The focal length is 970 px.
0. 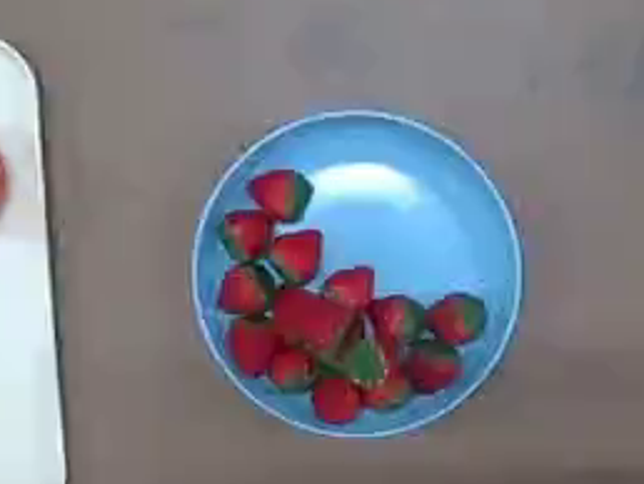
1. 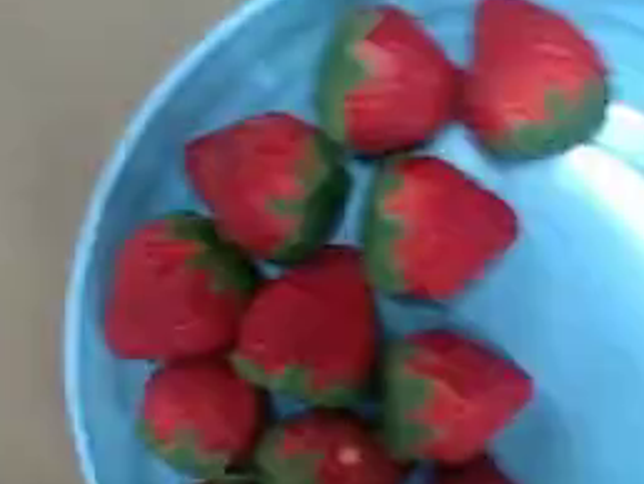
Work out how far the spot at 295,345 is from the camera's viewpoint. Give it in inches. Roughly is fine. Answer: approx. 8 inches
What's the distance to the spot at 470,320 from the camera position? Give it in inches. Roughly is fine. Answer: approx. 9 inches
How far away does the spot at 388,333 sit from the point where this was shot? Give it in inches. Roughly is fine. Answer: approx. 9 inches
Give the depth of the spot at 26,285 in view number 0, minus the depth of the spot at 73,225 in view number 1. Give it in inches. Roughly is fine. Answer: 15 inches
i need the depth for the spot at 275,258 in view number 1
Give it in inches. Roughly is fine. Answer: approx. 9 inches
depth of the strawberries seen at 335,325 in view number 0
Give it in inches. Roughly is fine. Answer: approx. 22 inches
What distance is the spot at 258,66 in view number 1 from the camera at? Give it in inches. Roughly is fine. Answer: approx. 9 inches
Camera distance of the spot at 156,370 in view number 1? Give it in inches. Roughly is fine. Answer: approx. 9 inches
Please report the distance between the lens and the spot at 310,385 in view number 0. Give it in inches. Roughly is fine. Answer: approx. 23 inches
